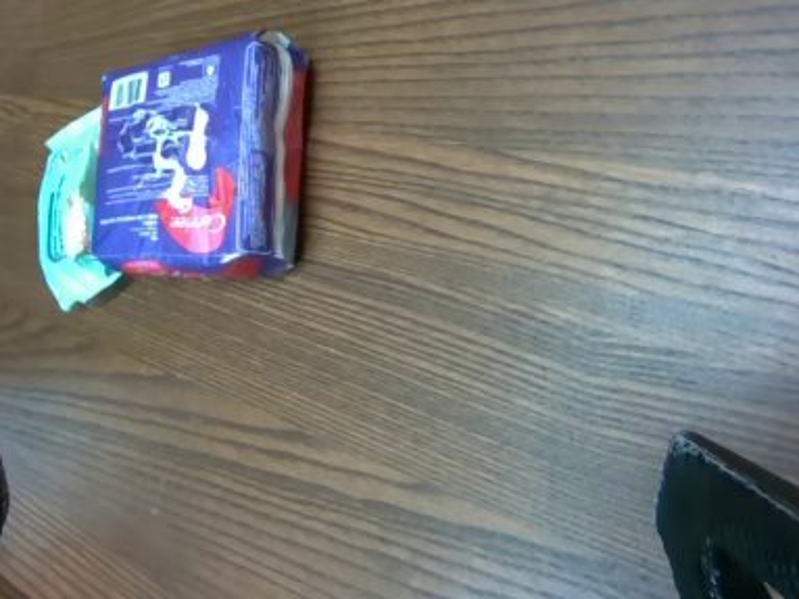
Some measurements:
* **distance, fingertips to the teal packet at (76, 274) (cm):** 39.1
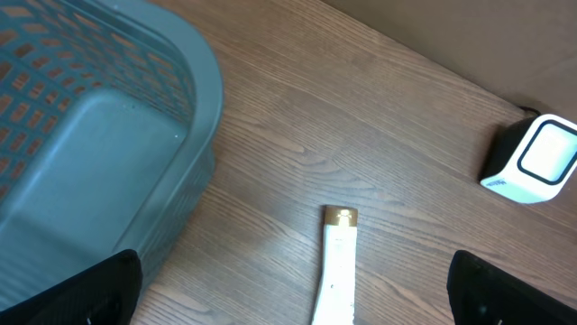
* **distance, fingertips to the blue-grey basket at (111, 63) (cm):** 34.1
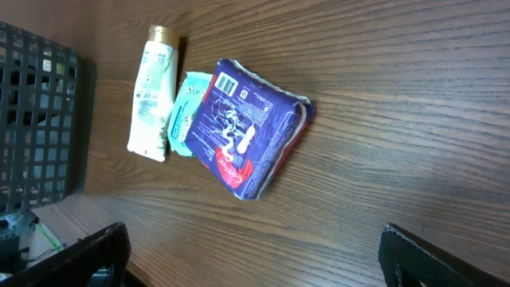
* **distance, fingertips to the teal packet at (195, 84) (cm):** 32.0
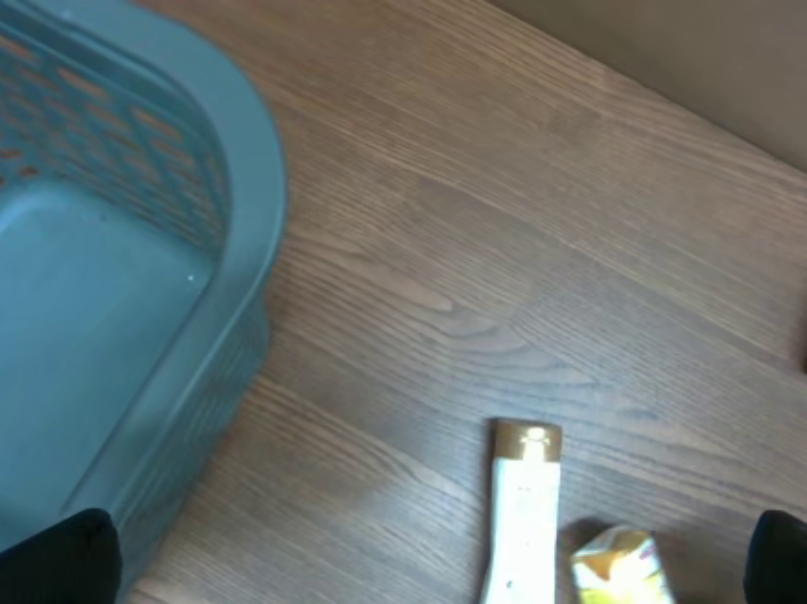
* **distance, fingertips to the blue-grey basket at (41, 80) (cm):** 28.3
